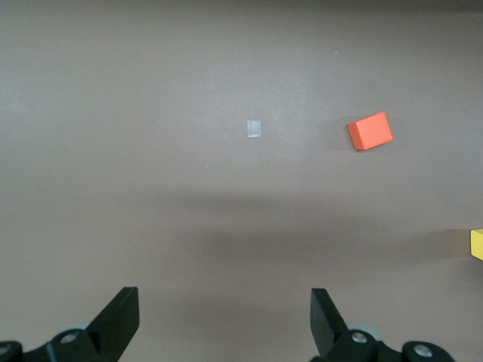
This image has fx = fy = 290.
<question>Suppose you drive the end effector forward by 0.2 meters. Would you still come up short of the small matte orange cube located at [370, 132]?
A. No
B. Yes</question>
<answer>B. Yes</answer>
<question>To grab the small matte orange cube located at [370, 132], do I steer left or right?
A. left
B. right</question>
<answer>B. right</answer>
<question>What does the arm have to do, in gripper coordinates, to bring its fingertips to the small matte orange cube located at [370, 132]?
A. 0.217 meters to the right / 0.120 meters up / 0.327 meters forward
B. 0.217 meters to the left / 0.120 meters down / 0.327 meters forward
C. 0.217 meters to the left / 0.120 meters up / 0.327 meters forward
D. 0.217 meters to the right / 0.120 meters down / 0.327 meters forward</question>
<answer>A. 0.217 meters to the right / 0.120 meters up / 0.327 meters forward</answer>
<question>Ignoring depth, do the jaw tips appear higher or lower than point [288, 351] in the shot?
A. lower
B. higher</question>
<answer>B. higher</answer>
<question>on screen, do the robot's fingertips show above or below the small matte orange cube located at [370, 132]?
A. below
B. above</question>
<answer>A. below</answer>
